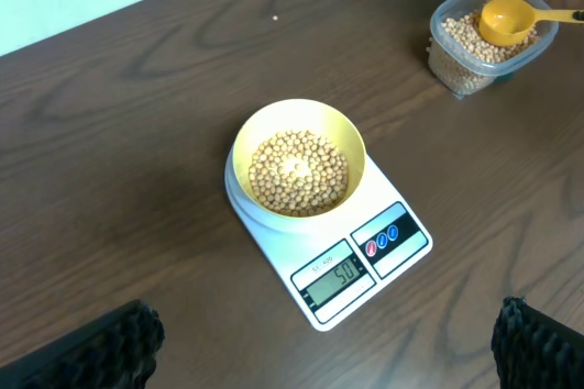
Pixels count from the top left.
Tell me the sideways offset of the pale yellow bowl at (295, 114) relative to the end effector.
Roughly 0.035 metres left.
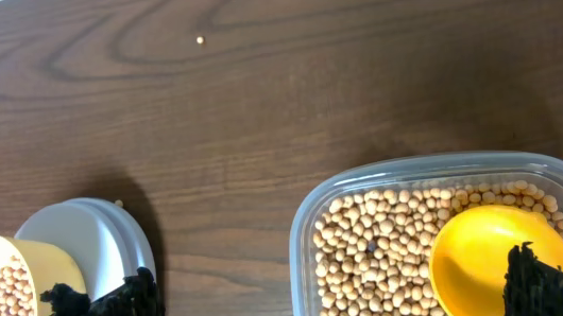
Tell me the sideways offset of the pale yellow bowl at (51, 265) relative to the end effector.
Roughly 0.196 metres left.
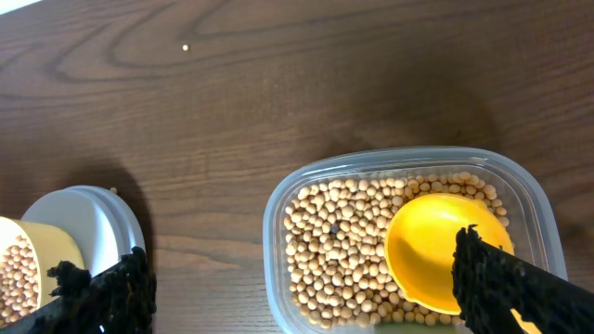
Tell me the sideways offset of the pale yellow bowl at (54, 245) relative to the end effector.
Roughly 0.198 metres left.
